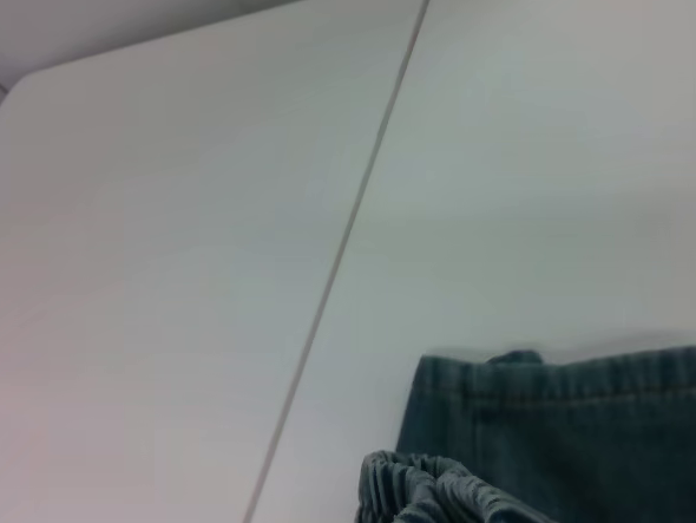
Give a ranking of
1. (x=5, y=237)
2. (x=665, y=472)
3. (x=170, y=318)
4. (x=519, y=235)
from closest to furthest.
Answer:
(x=665, y=472) < (x=519, y=235) < (x=170, y=318) < (x=5, y=237)

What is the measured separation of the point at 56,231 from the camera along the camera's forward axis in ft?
2.299

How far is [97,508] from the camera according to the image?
18.63 inches

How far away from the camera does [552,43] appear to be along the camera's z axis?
0.498 m

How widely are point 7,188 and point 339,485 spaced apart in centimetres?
59.5

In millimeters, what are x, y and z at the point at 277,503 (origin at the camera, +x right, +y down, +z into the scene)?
(-40, 137, 407)

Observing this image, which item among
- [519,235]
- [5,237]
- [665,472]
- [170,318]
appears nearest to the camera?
[665,472]

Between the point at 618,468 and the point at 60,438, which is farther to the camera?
the point at 60,438

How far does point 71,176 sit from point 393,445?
508mm

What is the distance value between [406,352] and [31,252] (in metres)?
0.448

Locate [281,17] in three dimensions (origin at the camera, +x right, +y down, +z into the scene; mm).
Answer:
(-65, -240, 709)

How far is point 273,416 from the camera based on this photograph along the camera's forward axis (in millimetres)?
443

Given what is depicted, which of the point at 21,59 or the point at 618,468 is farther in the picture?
the point at 21,59

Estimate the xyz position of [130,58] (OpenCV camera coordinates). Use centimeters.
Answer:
(-25.0, -23.3, 83.0)

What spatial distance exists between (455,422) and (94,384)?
0.983 feet

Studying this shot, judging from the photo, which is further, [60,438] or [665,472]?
[60,438]

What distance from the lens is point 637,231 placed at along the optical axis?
388mm

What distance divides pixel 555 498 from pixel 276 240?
0.277 metres

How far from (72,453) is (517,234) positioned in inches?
13.55

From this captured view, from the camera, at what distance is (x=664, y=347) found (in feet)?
1.135

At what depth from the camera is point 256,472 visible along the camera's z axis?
426 millimetres

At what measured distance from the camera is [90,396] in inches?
21.25

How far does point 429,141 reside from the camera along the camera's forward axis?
50.7 cm
